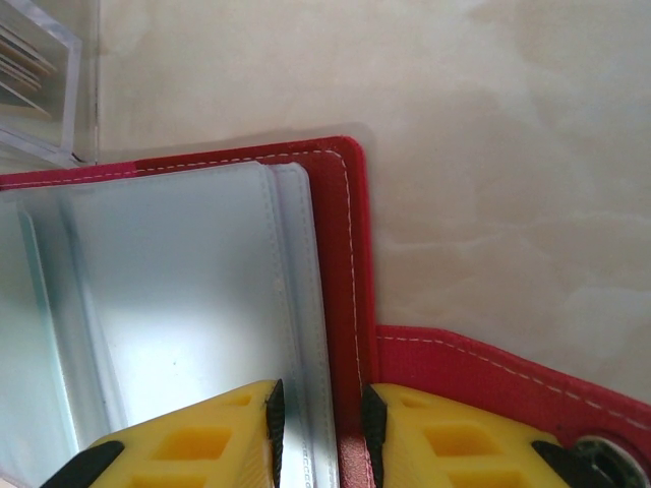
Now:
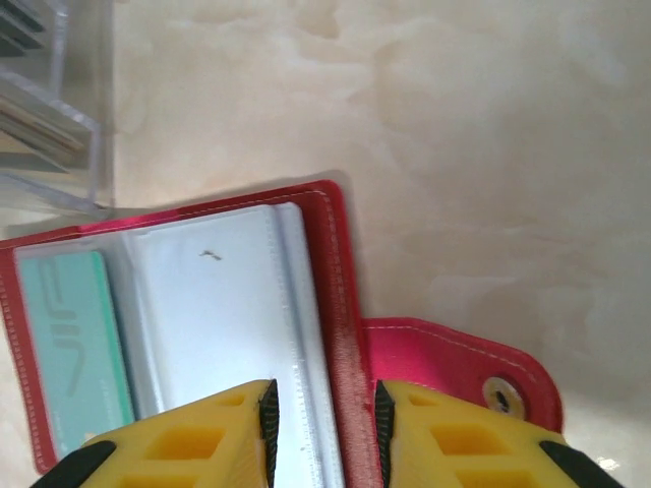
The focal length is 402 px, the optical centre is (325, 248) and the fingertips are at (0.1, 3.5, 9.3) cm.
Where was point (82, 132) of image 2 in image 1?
[57, 51]
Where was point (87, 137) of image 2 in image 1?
[63, 58]
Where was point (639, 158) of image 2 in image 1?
out of view
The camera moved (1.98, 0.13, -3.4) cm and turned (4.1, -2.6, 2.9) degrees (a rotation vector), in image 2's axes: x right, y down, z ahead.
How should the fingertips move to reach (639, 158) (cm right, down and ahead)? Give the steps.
In image 1: out of view, so can't triangulate
Depth by eye ≈ 8.8 cm
Right of the camera = (x − centre x) × depth / focal length = (639 − 325) × 8.8 / 402 = 6.9 cm
Down from the camera = (y − centre y) × depth / focal length = (158 − 248) × 8.8 / 402 = -2.0 cm
From the fingertips = (right, down, depth) − fingertips = (6.9, -2.0, 8.8) − (0.1, 3.5, 9.3) = (6.8, -5.5, -0.5) cm
Between the fingers? no
